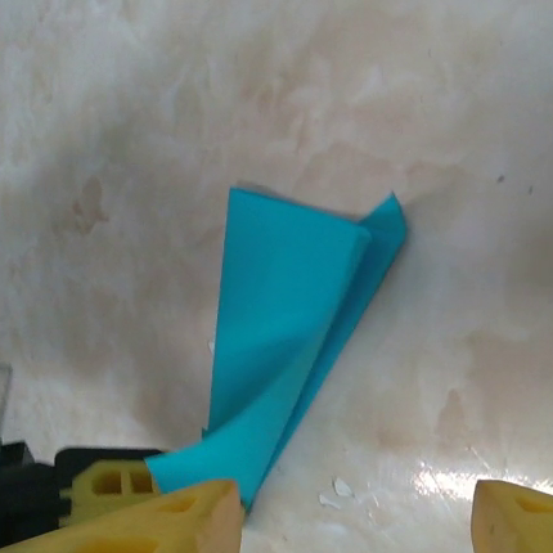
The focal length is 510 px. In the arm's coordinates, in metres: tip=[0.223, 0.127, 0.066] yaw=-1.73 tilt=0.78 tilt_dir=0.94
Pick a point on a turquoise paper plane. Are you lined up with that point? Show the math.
Turquoise paper plane: pixel (304, 269)
Going straight down, the gripper lands at: (495, 425)
Gap right in the image ≈ -0.069 m
Gap up in the image ≈ 0.041 m
Image right, in the arm's axes = (cos(yaw), sin(yaw)) = (cos(-1.73), sin(-1.73)) = (-0.159, -0.987)
Image up, in the arm's axes = (-sin(yaw), cos(yaw)) = (0.987, -0.159)
Move = gap right × image right + gap up × image up = -0.069 × (-0.159, -0.987) + 0.041 × (0.987, -0.159) = (0.051, 0.062) m
Target = tip + move = (0.223, 0.127) + (0.051, 0.062) = (0.274, 0.189) m
Length of the move = √(0.051² + 0.062²) = 0.080 m
Lined up (within 0.02 m)? 0.080 ≥ 0.02, so no
